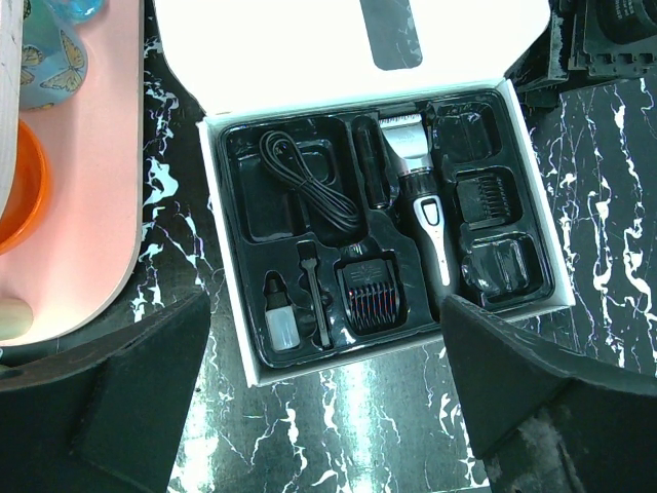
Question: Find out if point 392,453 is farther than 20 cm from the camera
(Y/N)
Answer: Y

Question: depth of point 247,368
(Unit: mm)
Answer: 289

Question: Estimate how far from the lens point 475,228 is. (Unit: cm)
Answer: 34.1

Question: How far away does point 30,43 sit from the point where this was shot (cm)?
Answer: 26.1

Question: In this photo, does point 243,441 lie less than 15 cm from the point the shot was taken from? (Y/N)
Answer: N

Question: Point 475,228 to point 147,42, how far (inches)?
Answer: 13.6

